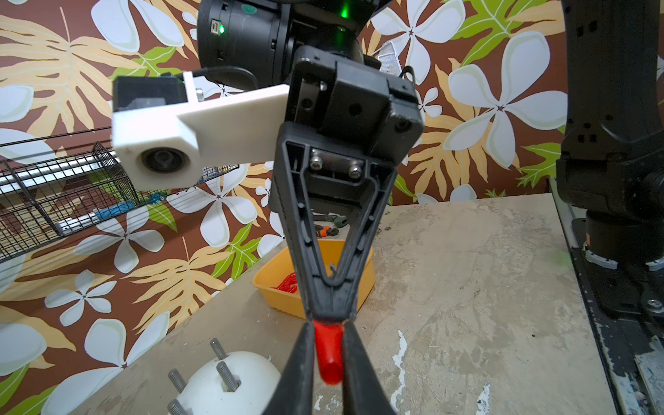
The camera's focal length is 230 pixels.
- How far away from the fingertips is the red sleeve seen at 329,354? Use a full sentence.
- Measured at the fingertips, my distance to the red sleeve seen at 329,354 is 1.4 cm.
